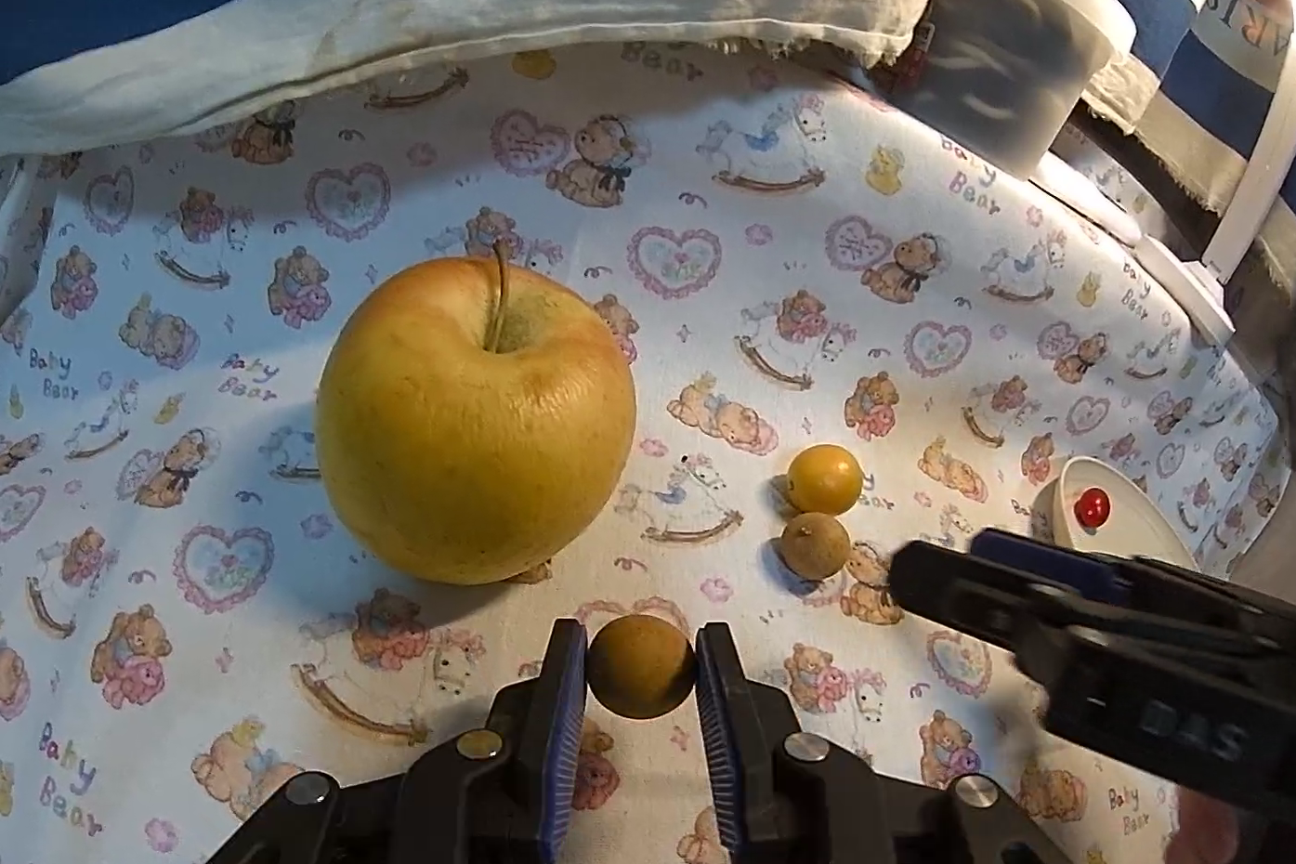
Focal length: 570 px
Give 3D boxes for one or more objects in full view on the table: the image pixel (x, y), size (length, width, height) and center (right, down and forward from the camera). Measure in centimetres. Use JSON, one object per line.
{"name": "yellow apple", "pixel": [448, 457], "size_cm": [7.5, 6.5, 7.4], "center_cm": [-4.6, 0.4, 14.7]}

